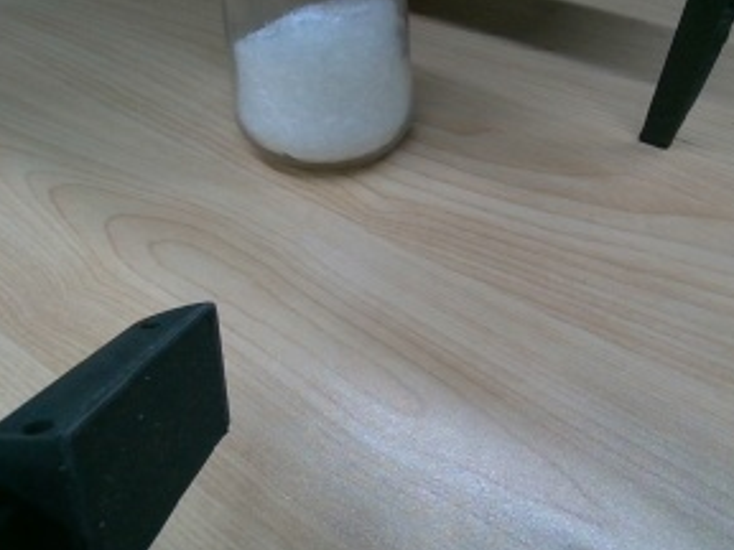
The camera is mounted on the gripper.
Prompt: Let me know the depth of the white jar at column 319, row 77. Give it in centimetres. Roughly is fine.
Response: 16 cm

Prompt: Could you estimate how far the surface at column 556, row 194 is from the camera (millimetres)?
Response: 179 mm

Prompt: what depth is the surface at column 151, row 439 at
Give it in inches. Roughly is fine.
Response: 3 in

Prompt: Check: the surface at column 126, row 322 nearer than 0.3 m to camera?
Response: yes

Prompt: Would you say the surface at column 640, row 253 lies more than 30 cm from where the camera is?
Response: no

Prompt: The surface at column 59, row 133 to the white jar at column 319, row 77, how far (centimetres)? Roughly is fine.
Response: 10 cm

